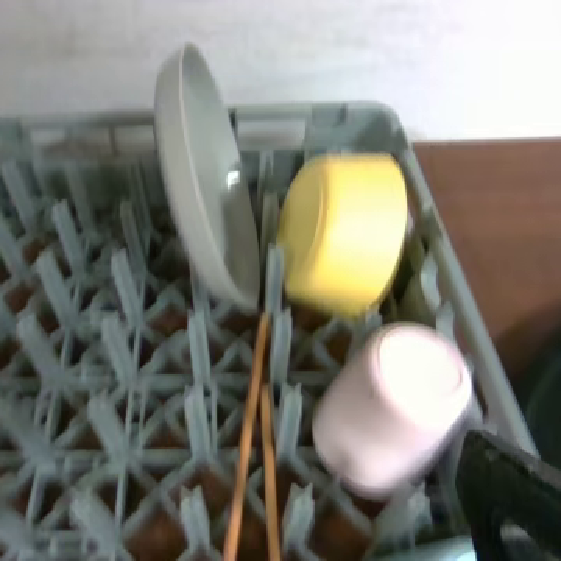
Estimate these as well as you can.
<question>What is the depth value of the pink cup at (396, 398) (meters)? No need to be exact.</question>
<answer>0.25 meters</answer>
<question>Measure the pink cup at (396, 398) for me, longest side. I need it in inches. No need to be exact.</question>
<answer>4 inches</answer>
